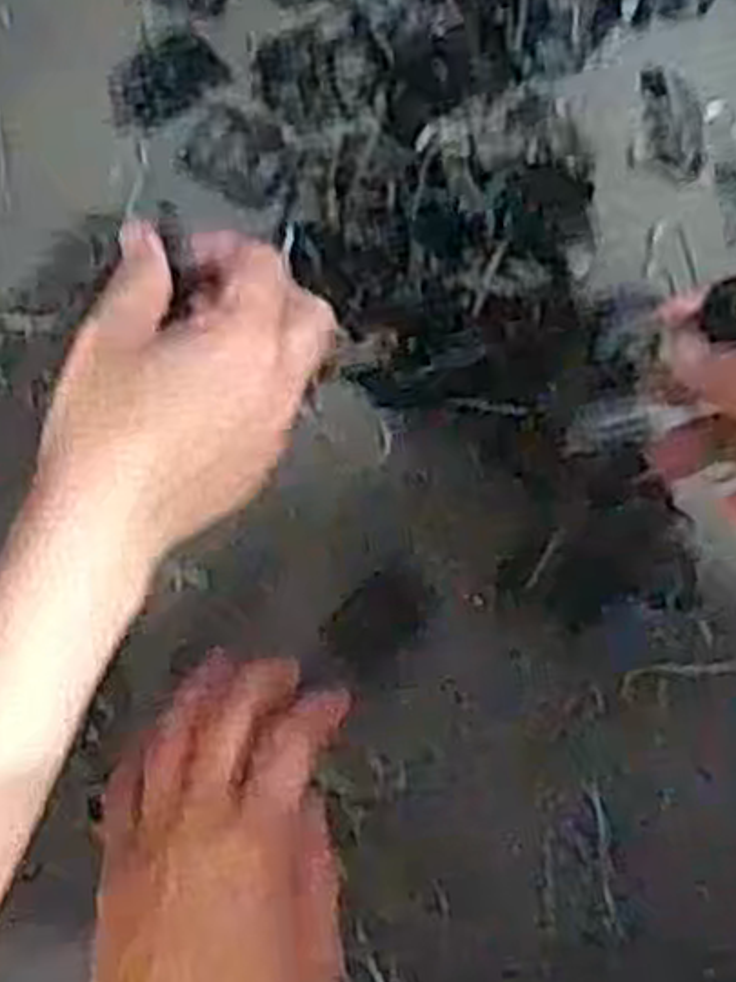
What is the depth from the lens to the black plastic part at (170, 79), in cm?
53.0
